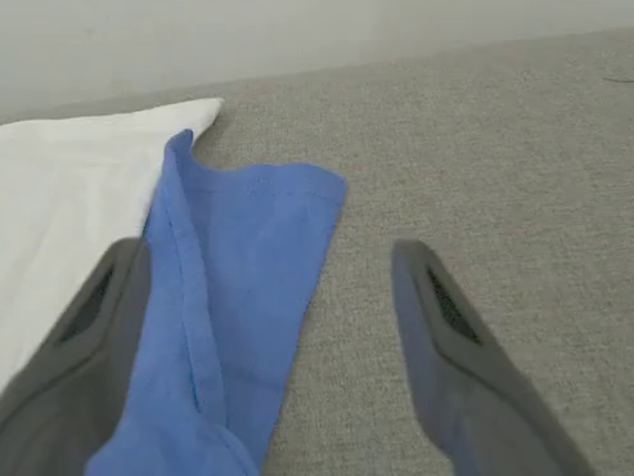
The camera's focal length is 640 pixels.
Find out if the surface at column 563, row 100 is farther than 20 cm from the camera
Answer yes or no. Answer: yes
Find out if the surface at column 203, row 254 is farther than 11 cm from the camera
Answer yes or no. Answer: yes
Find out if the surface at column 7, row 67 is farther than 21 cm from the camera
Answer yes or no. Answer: yes
